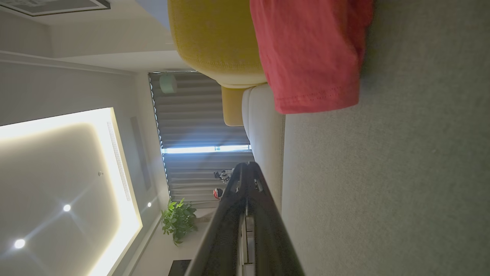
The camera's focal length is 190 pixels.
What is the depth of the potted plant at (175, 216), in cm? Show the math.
Real span ≈ 64.6 cm
Edge pixels: (167, 206), (189, 232)
Span in the image = sqrt((189 - 167)^2 + (232 - 206)^2) = 34 px
Depth = focal length * real span / span in the image = 190 * 64.6 / 34 = 361.0 cm
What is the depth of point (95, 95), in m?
2.580
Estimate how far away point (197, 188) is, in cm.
436.6
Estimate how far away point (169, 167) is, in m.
4.184
